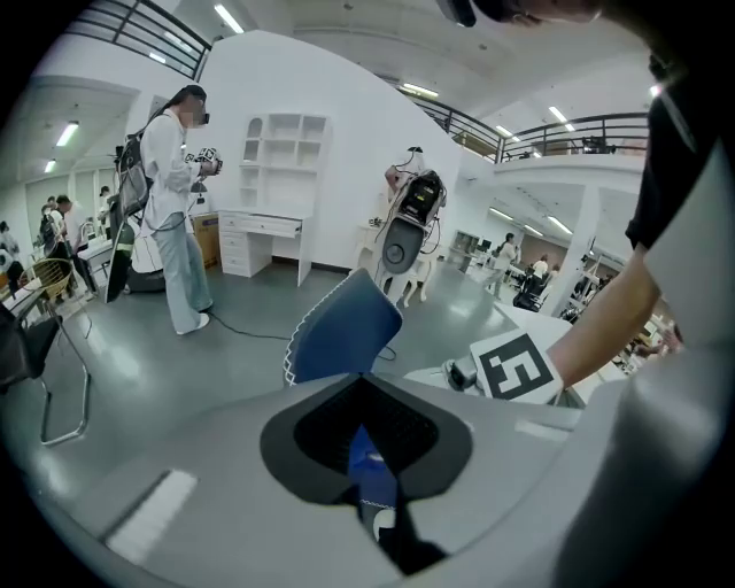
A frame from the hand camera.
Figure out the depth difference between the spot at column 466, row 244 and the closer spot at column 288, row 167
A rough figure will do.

around 11 ft

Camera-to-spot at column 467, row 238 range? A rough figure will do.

around 16 ft

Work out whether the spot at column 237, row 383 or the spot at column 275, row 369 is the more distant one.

the spot at column 275, row 369

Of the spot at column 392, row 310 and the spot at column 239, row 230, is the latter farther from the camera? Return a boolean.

true

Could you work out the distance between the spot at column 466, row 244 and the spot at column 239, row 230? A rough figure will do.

around 19 ft

